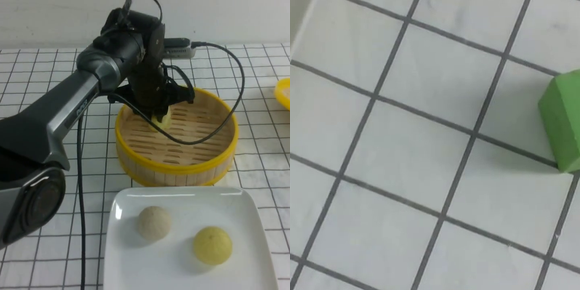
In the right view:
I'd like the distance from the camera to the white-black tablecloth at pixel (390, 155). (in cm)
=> Around 29.4 cm
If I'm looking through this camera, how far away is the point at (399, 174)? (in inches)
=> Around 11.5 in
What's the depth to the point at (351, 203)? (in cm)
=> Around 28.7 cm
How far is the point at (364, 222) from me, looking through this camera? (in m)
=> Around 0.285 m
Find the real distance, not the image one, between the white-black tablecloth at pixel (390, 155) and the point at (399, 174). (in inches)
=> Around 0.4 in
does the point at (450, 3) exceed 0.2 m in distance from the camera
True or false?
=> True
